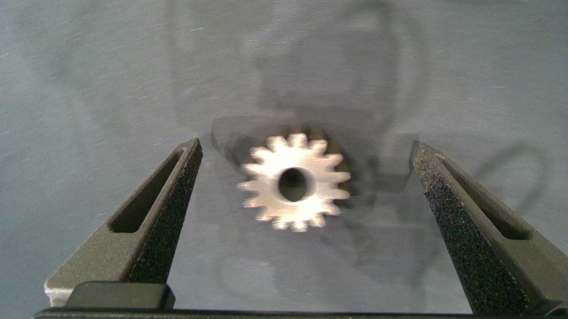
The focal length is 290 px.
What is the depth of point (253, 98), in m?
0.131
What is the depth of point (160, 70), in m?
0.130
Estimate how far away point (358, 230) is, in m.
0.149
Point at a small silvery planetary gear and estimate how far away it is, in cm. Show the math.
Location: (293, 159)
Edges: (289, 226), (300, 133)
Span in the image = sqrt((300 - 289)**2 + (226 - 133)**2) = 94 px
True span ~ 4.0 cm
Distance = focal length * true span / span in the image = 290 * 4.0 / 94 = 12.3 cm
